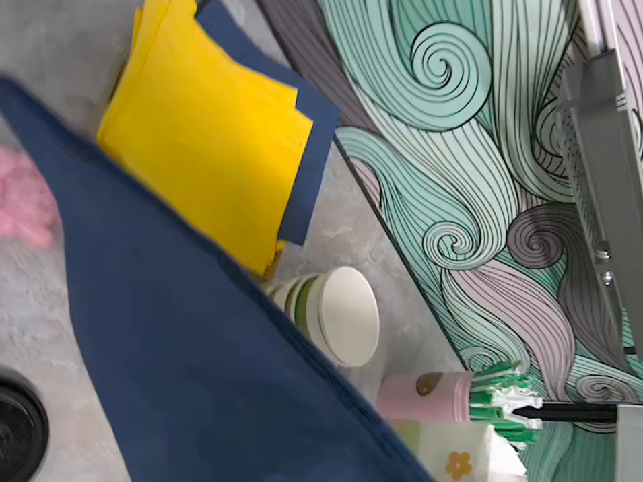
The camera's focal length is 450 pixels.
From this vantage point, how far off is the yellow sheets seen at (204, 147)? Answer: Looking through the camera, the yellow sheets seen at (204, 147) are about 492 mm away.
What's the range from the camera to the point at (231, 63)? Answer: In camera coordinates, the point at (231, 63) has a depth of 528 mm.
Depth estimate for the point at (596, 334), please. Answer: The camera depth at the point at (596, 334) is 823 mm.
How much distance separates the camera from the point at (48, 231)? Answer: From the lens, the point at (48, 231) is about 380 mm away.
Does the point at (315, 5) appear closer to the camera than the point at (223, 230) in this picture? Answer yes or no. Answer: No
